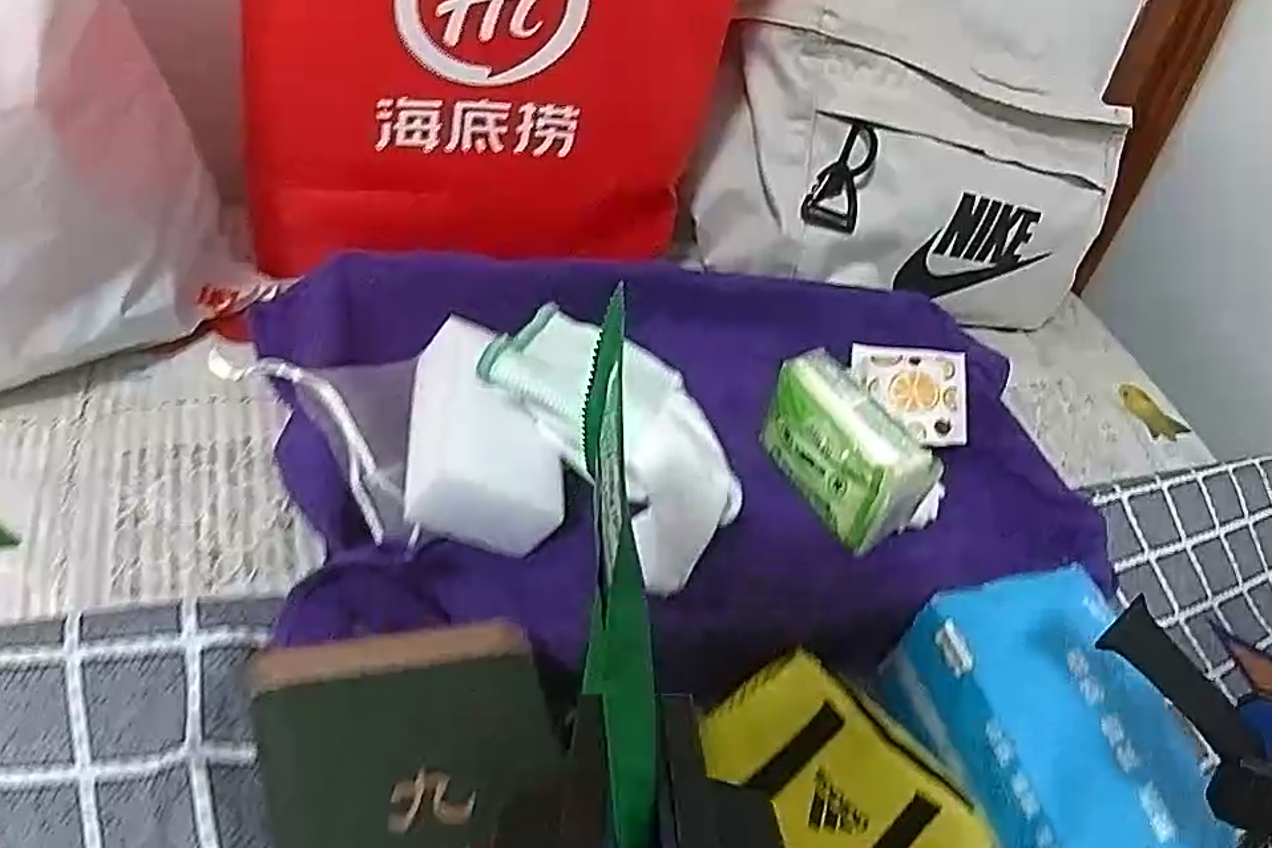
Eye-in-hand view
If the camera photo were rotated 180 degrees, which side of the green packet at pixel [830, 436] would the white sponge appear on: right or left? right
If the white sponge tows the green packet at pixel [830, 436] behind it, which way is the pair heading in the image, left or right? left
